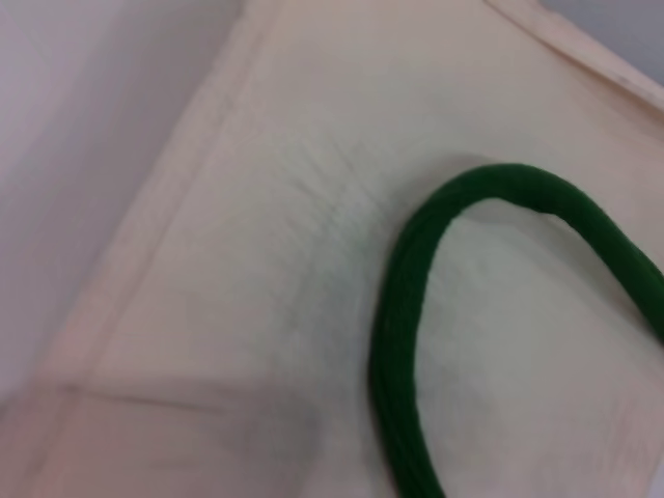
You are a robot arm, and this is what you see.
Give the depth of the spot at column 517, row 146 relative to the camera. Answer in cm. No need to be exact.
29 centimetres
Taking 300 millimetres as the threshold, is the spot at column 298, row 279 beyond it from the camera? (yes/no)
no
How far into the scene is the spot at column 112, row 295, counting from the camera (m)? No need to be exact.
0.20 metres
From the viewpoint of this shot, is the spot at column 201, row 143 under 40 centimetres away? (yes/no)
yes
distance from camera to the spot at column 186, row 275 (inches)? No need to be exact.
8 inches
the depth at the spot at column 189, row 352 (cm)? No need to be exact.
21 centimetres
